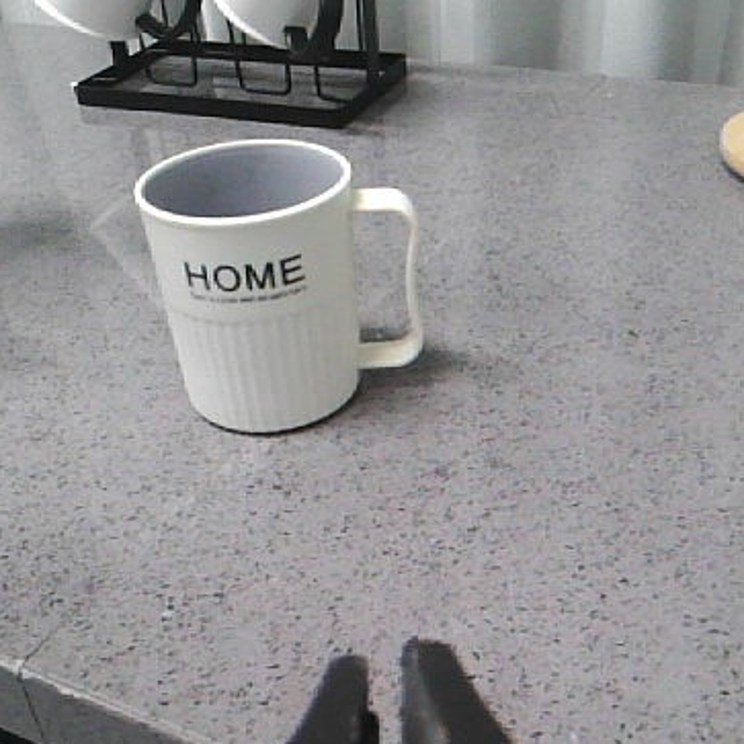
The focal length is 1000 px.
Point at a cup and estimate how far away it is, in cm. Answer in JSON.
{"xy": [228, 275], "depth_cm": 35.3}
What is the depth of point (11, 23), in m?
1.033
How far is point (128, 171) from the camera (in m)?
0.667
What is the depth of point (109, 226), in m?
0.592
